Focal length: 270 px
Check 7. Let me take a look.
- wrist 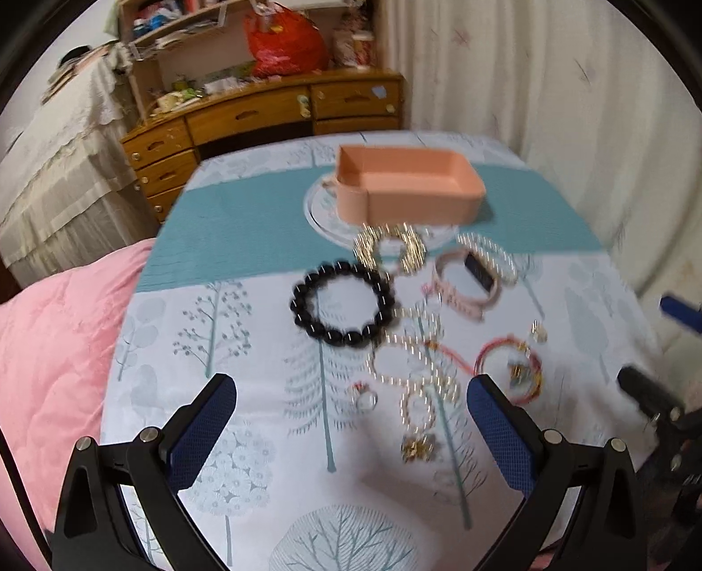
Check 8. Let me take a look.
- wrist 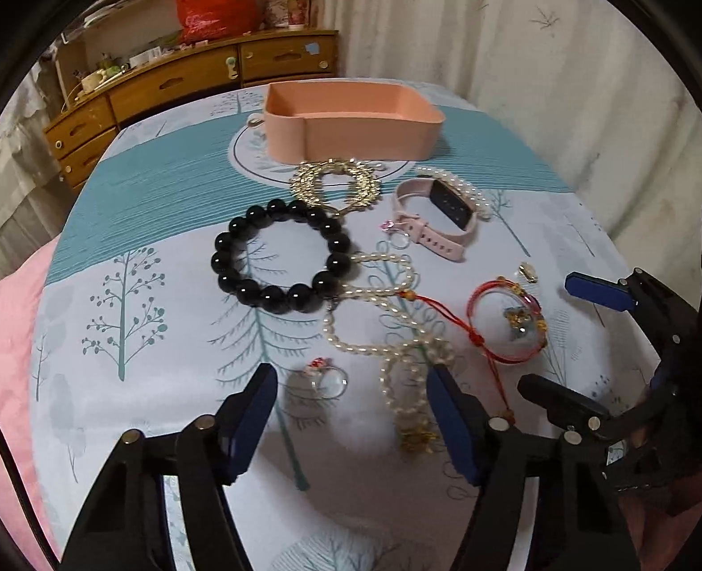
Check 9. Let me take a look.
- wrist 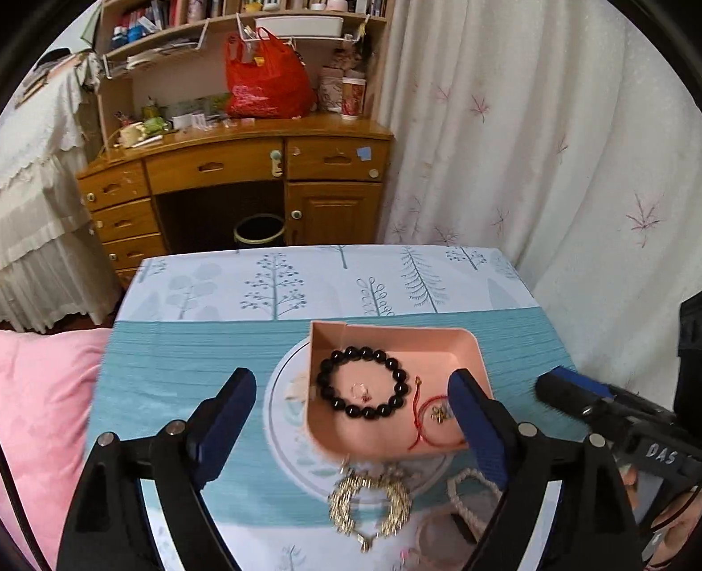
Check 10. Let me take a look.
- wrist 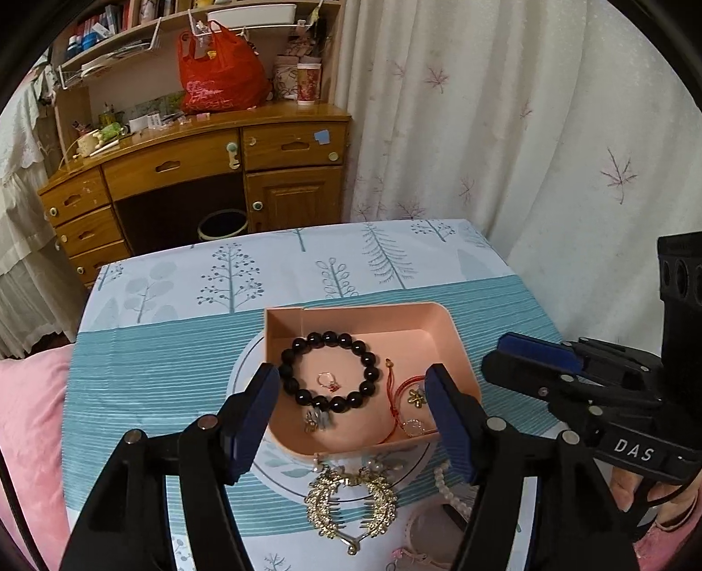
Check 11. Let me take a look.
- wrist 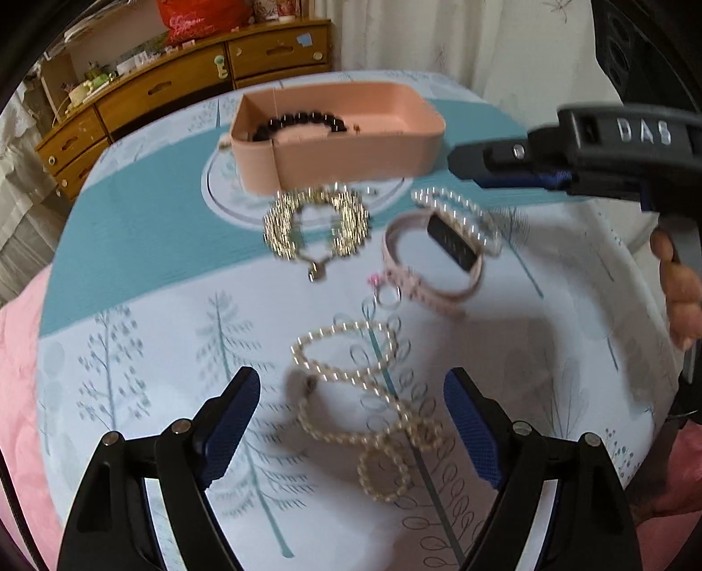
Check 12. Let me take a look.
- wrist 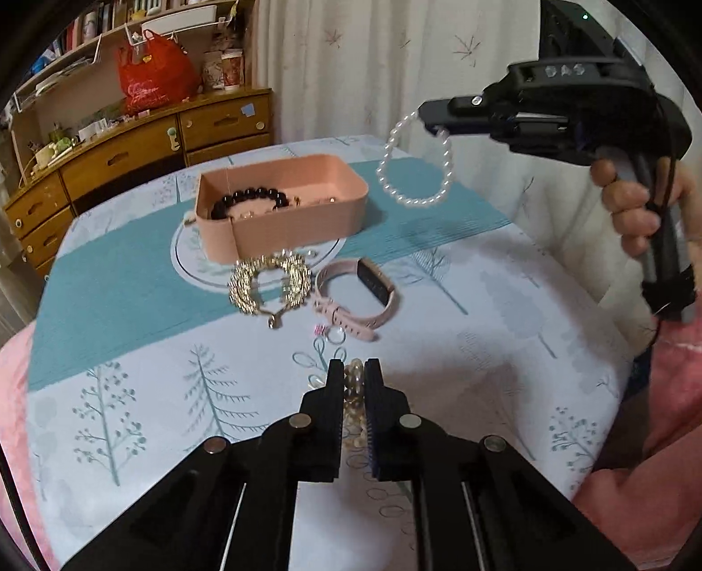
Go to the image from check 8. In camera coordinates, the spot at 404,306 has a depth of 16.1 cm.
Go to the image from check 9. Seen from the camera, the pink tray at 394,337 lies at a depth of 28.2 cm.
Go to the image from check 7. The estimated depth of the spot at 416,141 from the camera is 47.5 cm.
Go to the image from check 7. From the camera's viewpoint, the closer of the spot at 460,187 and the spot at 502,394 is the spot at 502,394.
